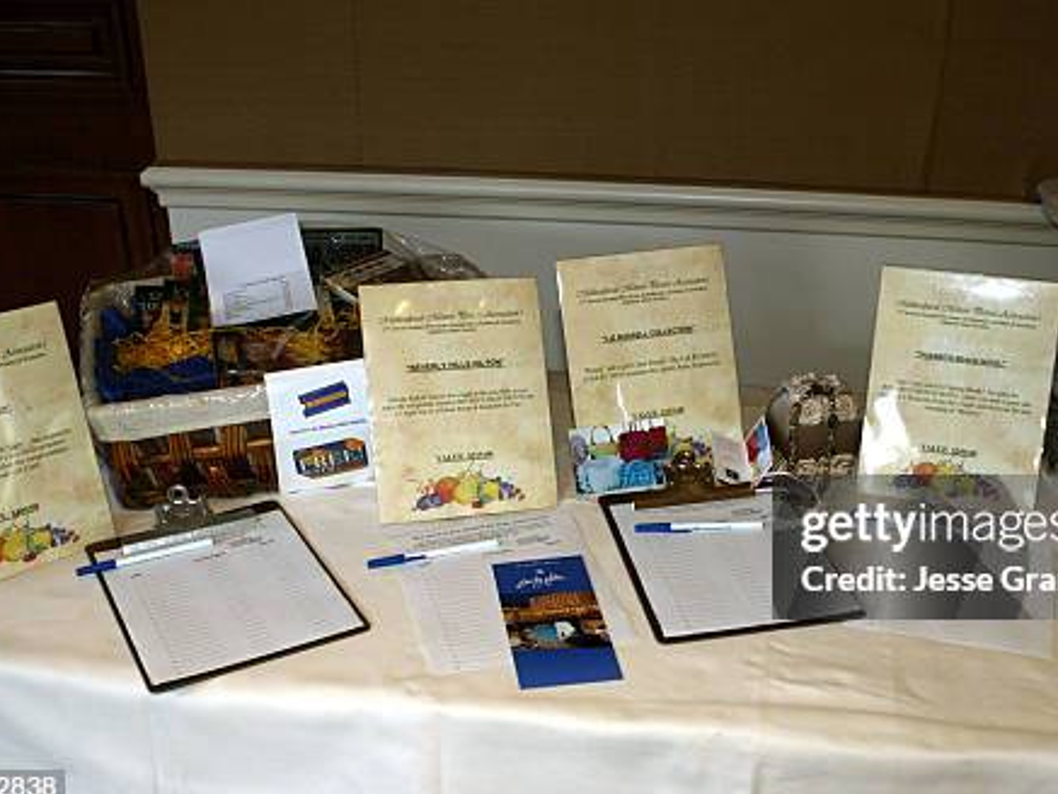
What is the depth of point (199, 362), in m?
1.08
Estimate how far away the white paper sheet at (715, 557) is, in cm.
102.6
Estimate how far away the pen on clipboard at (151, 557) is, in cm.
100.4
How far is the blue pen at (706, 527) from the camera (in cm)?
108.0
